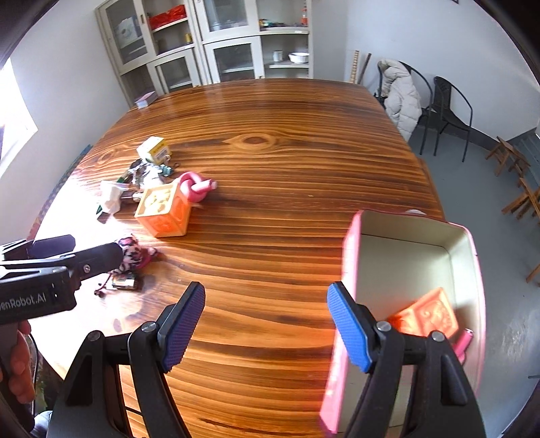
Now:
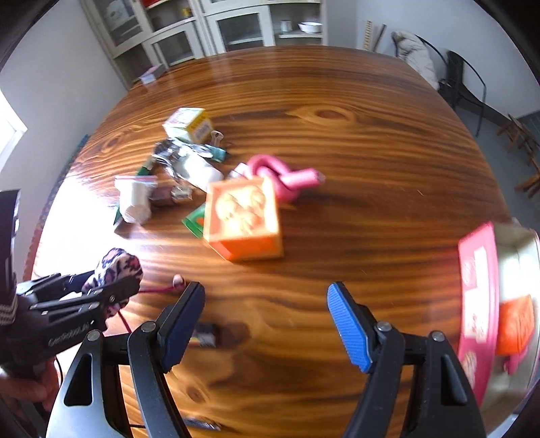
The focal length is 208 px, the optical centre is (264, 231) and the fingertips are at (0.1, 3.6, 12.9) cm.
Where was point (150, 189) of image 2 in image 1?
[121, 192]
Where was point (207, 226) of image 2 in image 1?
[137, 211]
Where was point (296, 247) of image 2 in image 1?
[194, 230]
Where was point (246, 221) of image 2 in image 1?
[157, 207]
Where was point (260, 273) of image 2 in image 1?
[169, 245]
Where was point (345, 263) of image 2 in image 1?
[223, 243]
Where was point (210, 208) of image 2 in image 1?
[142, 201]
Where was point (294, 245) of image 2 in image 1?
[193, 229]
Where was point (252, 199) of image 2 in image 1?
[163, 196]
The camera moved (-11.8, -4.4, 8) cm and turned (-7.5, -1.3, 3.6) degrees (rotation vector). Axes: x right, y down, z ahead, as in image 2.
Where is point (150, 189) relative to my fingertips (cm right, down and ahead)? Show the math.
In image 1: (121, 192)
Lens distortion: too large to triangulate
Depth by eye ≈ 22.1 cm
Right of the camera ≈ -13.9 cm
Down from the camera ≈ -5.1 cm
Offset = (right, down, depth) - fingertips = (-13.9, -5.1, 22.1) - (0.1, 3.6, 12.9) = (-14.0, -8.7, 9.2) cm
Would the fingertips close on that exact spot? no
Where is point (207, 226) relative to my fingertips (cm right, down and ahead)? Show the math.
In image 1: (137, 211)
Lens distortion: too large to triangulate
Depth by eye ≈ 15.0 cm
Right of the camera ≈ -4.3 cm
Down from the camera ≈ -0.3 cm
Offset = (right, down, depth) - fingertips = (-4.3, -0.3, 15.0) - (0.1, 3.6, 12.9) = (-4.4, -3.9, 2.1) cm
Would the fingertips close on that exact spot? no
